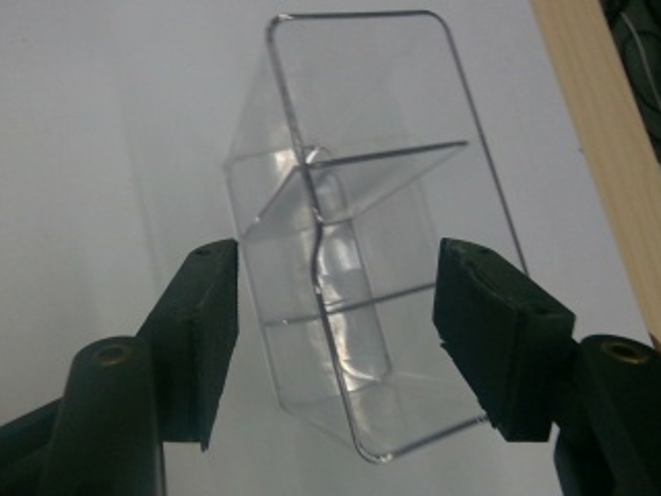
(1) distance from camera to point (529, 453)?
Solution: 9.5 in
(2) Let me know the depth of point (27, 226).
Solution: 7.1 in
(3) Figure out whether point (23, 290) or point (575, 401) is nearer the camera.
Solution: point (575, 401)
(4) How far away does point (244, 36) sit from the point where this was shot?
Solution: 9.2 in
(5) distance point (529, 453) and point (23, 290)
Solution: 10.0 in
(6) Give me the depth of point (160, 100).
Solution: 8.3 in
